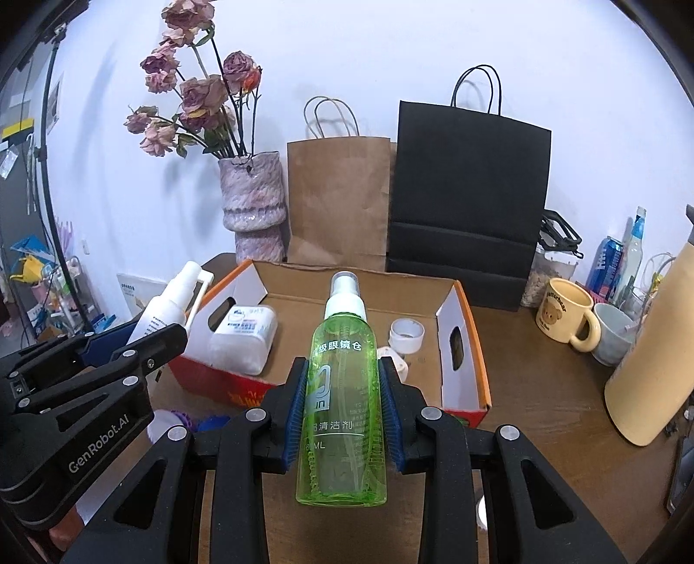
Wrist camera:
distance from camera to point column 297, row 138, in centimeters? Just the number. 47.1
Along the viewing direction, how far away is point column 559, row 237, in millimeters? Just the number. 323
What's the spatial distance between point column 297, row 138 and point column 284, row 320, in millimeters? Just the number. 366
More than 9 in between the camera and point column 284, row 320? Yes
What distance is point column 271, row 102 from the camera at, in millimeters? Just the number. 438
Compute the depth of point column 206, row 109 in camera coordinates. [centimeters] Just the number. 29.7
